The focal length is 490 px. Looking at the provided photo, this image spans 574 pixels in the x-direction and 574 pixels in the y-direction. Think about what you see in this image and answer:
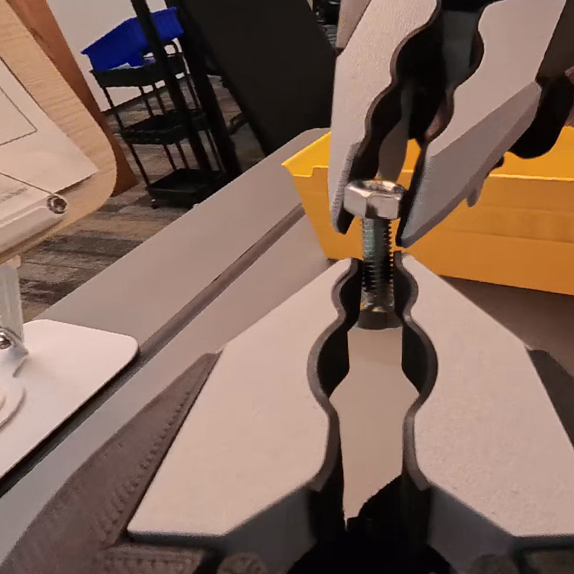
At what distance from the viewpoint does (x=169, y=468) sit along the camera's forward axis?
0.253 ft

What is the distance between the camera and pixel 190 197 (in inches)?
102.76

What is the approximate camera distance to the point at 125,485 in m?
0.076

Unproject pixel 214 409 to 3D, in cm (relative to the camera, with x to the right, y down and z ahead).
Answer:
(-1.1, 2.1, 8.6)

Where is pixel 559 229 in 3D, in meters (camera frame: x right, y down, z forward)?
(0.192, -0.039, 0.312)

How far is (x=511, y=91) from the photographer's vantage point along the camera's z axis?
139 millimetres

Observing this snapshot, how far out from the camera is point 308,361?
9.4 cm

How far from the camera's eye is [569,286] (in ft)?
1.100

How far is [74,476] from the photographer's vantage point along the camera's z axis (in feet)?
0.258

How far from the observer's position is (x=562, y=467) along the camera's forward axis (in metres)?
0.065

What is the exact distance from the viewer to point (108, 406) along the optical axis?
0.393m
